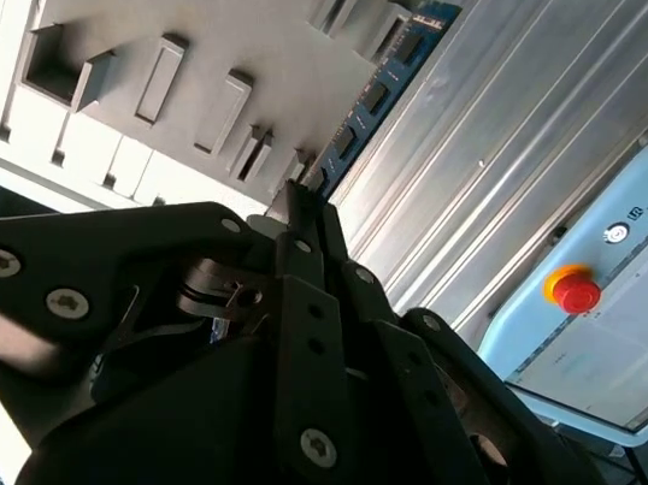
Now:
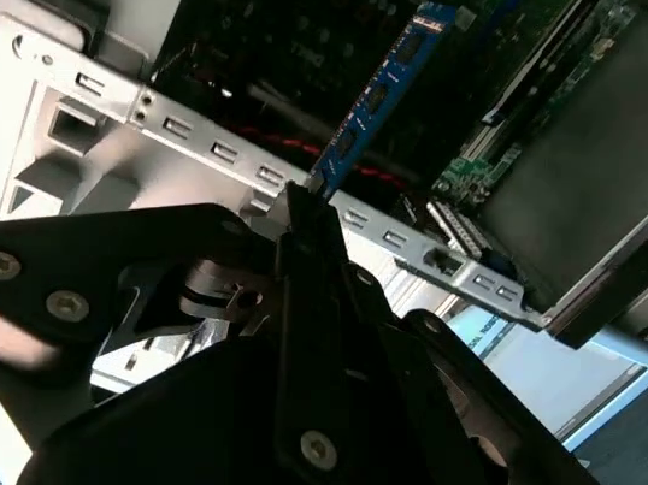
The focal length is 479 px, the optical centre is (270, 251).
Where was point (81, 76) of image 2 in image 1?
out of view
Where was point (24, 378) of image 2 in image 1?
on the gripper
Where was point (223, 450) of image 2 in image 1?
on the gripper
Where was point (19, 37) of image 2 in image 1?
out of view
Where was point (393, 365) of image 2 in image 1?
on the gripper
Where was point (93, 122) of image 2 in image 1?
out of view
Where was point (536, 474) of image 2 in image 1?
on the gripper
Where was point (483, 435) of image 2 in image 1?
on the gripper
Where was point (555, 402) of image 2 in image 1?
out of view
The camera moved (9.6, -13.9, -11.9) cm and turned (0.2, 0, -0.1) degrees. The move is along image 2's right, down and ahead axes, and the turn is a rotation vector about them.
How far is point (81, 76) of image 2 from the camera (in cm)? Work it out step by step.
In image 1: out of view, so can't triangulate
Estimated depth ≈ 18.9 cm
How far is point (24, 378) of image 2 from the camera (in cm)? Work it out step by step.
In image 1: it moves with the camera, so can't triangulate
Estimated depth ≈ 7.3 cm
